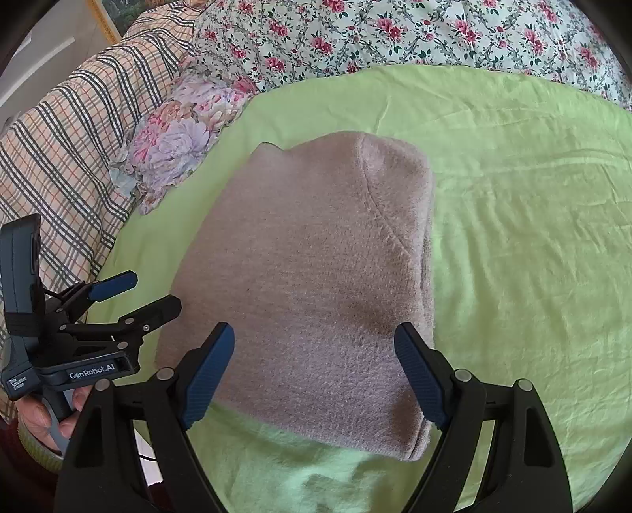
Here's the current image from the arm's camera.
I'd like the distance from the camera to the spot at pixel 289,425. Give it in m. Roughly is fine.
The spot at pixel 289,425 sits about 0.12 metres away.
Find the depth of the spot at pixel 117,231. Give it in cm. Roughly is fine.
The depth is 46 centimetres.
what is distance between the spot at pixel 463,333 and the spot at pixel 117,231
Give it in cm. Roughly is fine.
Approximately 68 centimetres.
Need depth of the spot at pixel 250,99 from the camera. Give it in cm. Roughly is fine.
About 51 centimetres.
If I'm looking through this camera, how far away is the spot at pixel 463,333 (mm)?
143 millimetres or so.
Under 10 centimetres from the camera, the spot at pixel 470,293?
No
